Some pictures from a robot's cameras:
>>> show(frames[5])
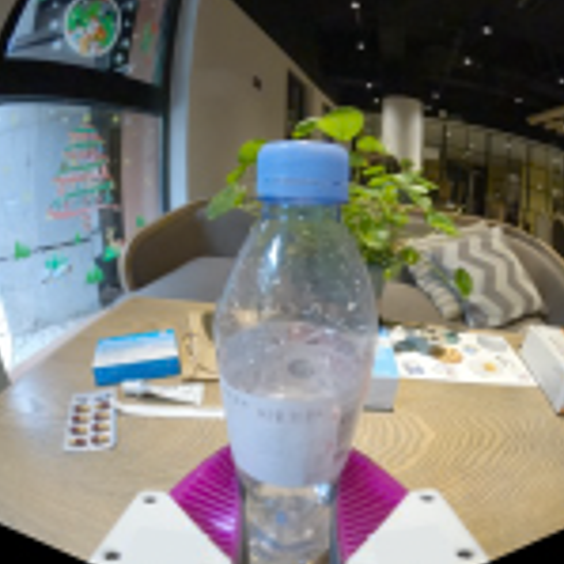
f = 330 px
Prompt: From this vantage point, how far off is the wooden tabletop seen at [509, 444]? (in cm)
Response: About 23.6 cm

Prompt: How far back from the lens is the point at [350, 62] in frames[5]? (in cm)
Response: About 428.8 cm

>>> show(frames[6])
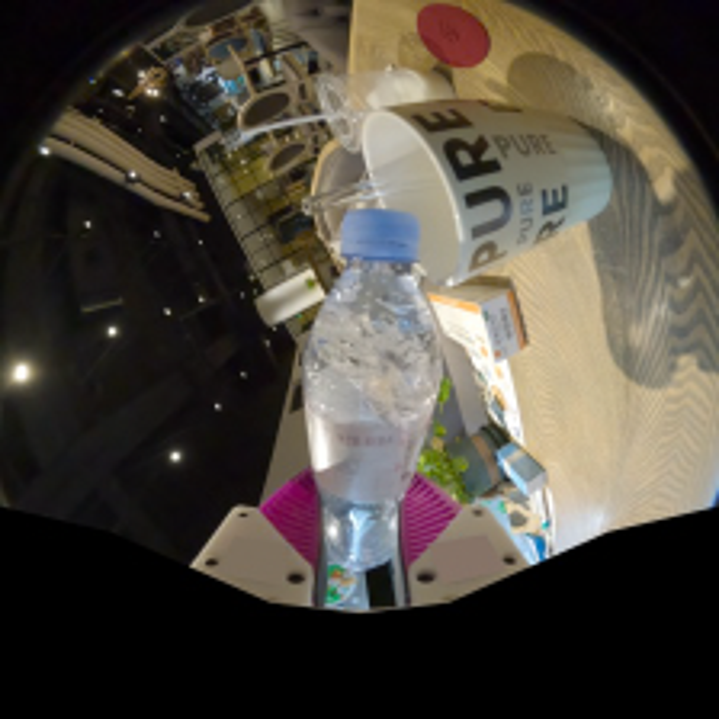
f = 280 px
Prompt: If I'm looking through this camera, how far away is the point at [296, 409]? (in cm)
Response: About 381.9 cm

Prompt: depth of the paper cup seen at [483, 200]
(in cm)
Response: About 7.5 cm

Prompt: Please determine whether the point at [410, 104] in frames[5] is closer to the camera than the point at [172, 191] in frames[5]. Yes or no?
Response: No

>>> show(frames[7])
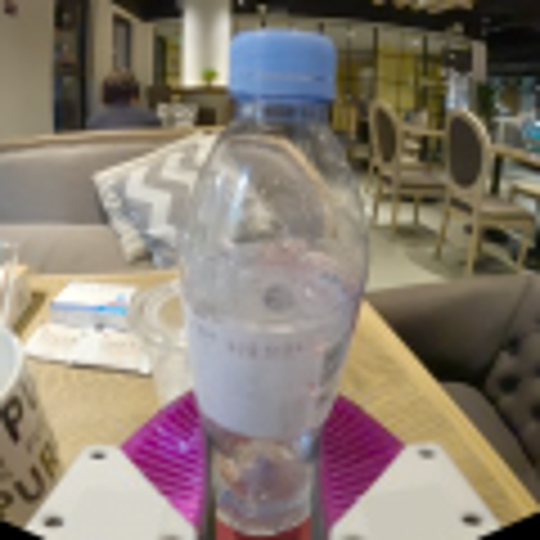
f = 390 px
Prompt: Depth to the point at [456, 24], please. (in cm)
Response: About 488.6 cm

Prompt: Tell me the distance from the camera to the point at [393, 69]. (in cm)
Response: About 564.5 cm

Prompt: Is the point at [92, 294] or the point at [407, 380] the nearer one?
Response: The point at [407, 380]

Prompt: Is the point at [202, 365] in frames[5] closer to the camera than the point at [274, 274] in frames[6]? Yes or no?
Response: Yes

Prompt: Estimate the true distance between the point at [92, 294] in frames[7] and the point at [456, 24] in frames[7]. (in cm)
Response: About 677.5 cm

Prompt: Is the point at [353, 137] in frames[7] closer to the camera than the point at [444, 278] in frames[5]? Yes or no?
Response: No

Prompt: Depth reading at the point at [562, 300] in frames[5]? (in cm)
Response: About 92.9 cm

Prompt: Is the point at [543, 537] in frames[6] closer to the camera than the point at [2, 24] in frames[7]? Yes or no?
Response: Yes

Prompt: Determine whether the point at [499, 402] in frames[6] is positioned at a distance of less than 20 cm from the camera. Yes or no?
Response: No

